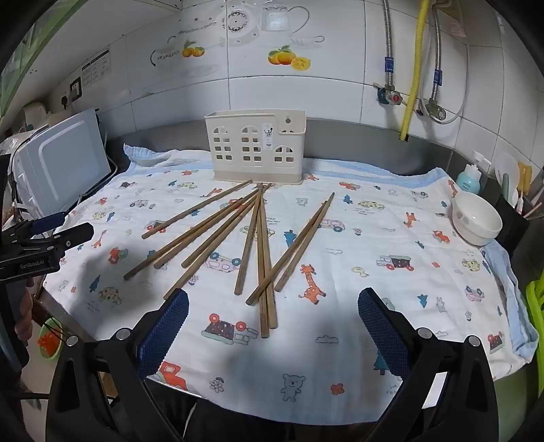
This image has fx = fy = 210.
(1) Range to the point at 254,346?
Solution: The depth is 17.8 centimetres.
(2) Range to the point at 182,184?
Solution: The depth is 42.9 centimetres.
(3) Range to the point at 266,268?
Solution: The depth is 24.8 centimetres.
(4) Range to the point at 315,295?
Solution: The depth is 22.1 centimetres.
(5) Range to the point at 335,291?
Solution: The depth is 22.4 centimetres.
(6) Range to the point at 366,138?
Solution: The depth is 44.5 centimetres.
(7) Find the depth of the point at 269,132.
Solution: 34.5 centimetres.
